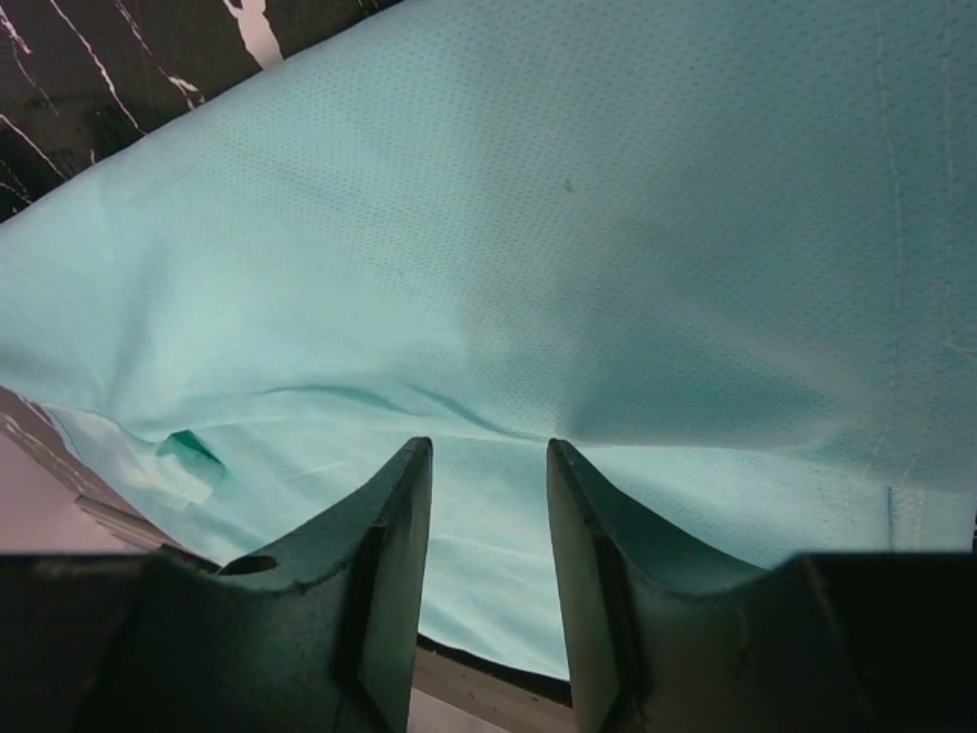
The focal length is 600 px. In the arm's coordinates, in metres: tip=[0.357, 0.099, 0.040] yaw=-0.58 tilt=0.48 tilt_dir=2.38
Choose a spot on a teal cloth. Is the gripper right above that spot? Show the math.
Teal cloth: pixel (663, 232)
Going straight down, the gripper lands at: (535, 377)
Error right in the picture ≈ 0.026 m
Error up in the picture ≈ 0.052 m
Picture right, in the arm's axes = (cos(yaw), sin(yaw)) = (cos(-0.58), sin(-0.58)) = (0.836, -0.548)
Picture up, in the arm's axes = (-sin(yaw), cos(yaw)) = (0.548, 0.836)
Move = error right · picture right + error up · picture up = 0.026 · (0.836, -0.548) + 0.052 · (0.548, 0.836) = (0.050, 0.029) m
New position = tip + move = (0.357, 0.099) + (0.050, 0.029) = (0.407, 0.128) m
Distance to move = √(0.050² + 0.029²) = 0.058 m
Lined up (within 0.02 m)? 0.058 ≥ 0.02, so no
